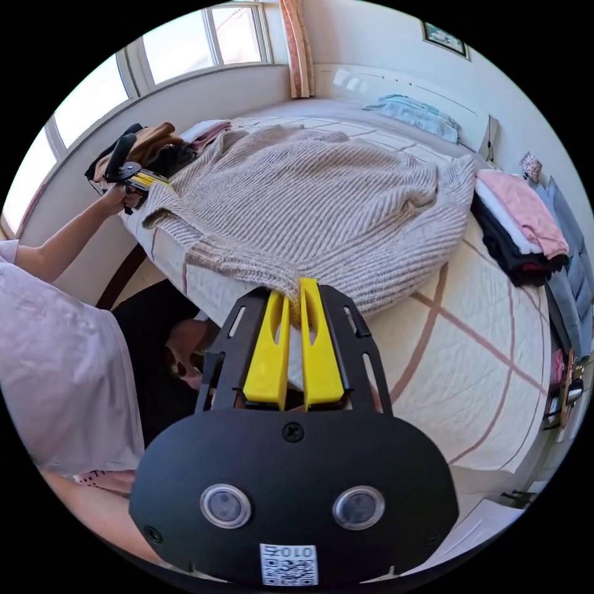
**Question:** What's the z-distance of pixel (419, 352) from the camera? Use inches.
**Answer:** 6.4 inches.

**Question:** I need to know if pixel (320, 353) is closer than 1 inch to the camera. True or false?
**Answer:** False.

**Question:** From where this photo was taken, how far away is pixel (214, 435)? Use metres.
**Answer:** 0.042 metres.

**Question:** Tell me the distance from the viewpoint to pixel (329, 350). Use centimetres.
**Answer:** 7.6 centimetres.

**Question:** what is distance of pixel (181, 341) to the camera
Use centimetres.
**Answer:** 44.2 centimetres.

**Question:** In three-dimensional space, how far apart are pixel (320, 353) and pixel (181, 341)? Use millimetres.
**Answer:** 517 millimetres.

